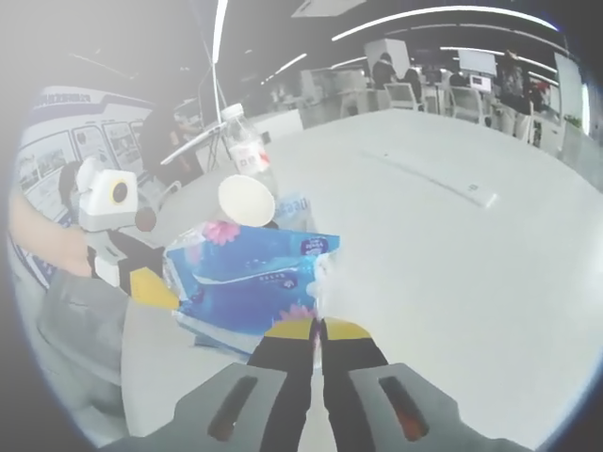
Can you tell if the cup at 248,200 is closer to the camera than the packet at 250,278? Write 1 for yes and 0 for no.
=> 0
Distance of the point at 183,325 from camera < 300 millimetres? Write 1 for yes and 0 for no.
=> 1
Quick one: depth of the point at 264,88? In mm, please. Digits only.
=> 3671
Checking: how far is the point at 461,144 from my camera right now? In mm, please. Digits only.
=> 373
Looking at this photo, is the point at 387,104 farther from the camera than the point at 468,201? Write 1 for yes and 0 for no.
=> 1
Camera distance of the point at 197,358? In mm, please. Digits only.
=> 144
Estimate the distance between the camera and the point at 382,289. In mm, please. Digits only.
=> 167
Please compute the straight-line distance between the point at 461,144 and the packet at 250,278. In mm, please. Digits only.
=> 548
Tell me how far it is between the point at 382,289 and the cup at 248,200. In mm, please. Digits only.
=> 163
